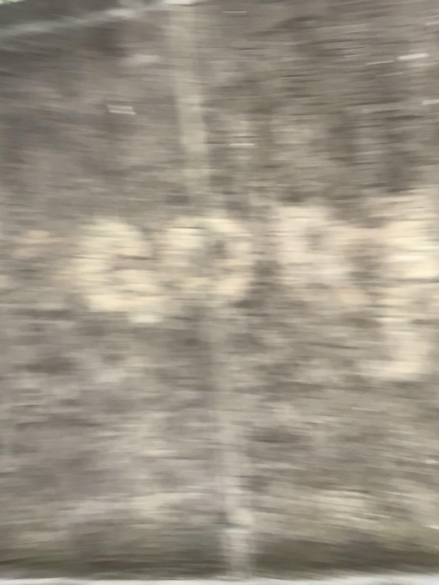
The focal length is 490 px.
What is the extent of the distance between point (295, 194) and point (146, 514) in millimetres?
1437

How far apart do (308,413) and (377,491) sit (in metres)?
0.41

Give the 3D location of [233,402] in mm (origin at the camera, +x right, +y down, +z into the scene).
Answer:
(52, 451, 1984)

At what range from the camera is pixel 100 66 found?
199 centimetres

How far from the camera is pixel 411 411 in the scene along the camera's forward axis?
1.96 m

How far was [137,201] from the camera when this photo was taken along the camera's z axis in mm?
1996

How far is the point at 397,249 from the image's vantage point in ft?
6.42

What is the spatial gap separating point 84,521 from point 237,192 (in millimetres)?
1492

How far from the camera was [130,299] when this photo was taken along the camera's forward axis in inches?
78.9

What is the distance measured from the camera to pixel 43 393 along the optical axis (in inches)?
80.2

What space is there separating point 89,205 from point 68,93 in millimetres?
465

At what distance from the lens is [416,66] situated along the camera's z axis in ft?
6.38

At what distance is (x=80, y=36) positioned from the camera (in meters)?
1.99

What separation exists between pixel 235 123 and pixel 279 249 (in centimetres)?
53

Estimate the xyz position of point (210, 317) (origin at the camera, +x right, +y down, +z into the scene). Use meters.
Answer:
(-0.04, 0.11, 1.99)

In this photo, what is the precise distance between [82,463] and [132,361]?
477mm

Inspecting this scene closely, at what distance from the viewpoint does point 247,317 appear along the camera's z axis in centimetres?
198

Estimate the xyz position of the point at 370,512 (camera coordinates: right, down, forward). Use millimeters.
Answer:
(602, 887, 1968)
